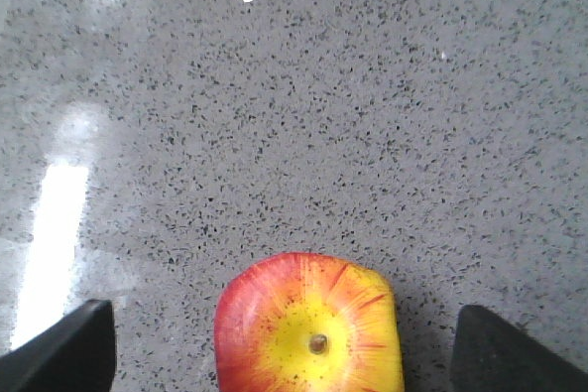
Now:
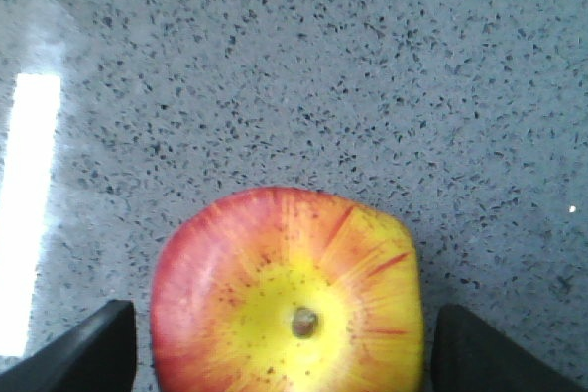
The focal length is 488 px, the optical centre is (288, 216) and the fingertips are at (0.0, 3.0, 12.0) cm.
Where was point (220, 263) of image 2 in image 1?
[261, 302]
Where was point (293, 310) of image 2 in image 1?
[310, 337]
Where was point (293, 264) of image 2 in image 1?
[308, 302]
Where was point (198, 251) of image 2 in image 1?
[246, 295]
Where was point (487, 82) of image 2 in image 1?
[449, 176]
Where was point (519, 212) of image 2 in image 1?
[481, 273]
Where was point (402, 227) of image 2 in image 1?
[382, 278]
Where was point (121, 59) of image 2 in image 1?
[180, 166]
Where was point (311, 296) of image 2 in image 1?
[322, 325]
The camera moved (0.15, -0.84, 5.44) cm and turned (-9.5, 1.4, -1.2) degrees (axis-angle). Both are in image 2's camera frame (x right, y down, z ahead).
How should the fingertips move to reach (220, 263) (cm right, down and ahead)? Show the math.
In image 1: (261, 302)
Lens distortion: small
Corrected for the turn = (261, 302) rotated by (9.5, -1.4, 1.2) degrees = (249, 220)
Disparity in y = 220 - 263 = -43 px
Pixels from centre = 220 - 216 = 4 px
Depth = (focal length * move down - pixels from centre * move ahead) / disparity = (488 * (-0.84) - 4 * 5.44) / (-43) = (-409.92 - 21.76) / (-43) = -431.68 / (-43) = 10.0 cm
Right of the camera = (x - centre x) * depth / focal length = (220 - 288) * 10.0 / 488 = -1.4 cm
Down from the camera = (y - centre y) * depth / focal length = (263 - 216) * 10.0 / 488 = 1.0 cm
Offset = (right, down, depth) - fingertips = (-1.4, 1.0, 10.0) - (0.0, 3.0, 12.0) = (-1.4, -2.0, -2.0) cm
Between the fingers? no
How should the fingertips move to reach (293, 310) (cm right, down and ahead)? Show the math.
In image 1: (310, 337)
Lens distortion: small
Corrected for the turn = (310, 337) rotated by (9.5, -1.4, 1.2) degrees = (296, 254)
Disparity in y = 254 - 310 = -56 px
Pixels from centre = 254 - 216 = 38 px
Depth = (focal length * move down - pixels from centre * move ahead) / disparity = (488 * (-0.84) - 38 * 5.44) / (-56) = (-409.92 - 206.72) / (-56) = -616.64 / (-56) = 11.0 cm
Right of the camera = (x - centre x) * depth / focal length = (293 - 288) * 11.0 / 488 = 0.1 cm
Down from the camera = (y - centre y) * depth / focal length = (310 - 216) * 11.0 / 488 = 2.1 cm
Offset = (right, down, depth) - fingertips = (0.1, 2.1, 11.0) - (0.0, 3.0, 12.0) = (0.1, -0.9, -1.0) cm
Between the fingers? maybe
